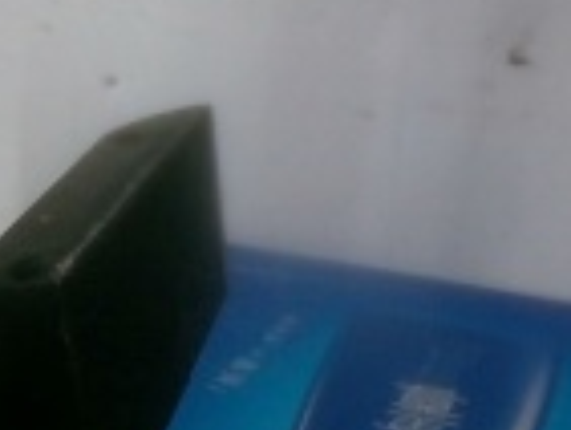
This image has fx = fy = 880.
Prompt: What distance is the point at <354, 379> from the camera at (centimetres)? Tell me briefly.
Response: It's 24.3 centimeters away.

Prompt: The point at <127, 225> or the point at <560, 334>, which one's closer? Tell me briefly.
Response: the point at <127, 225>

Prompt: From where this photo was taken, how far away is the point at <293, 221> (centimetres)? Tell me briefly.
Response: That's 33.8 centimeters.

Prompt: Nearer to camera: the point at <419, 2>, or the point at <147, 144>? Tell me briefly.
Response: Going with the point at <147, 144>.

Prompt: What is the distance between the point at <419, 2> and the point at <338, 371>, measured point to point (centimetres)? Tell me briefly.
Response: Best guess: 13.2 centimeters.

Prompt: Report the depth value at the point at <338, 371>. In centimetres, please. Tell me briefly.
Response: Close to 24.8 centimeters.

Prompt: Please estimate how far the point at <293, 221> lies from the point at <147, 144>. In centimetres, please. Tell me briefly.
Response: It's about 23.8 centimeters.

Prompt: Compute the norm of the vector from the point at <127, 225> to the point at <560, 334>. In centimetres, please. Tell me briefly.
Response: Around 22.1 centimeters.

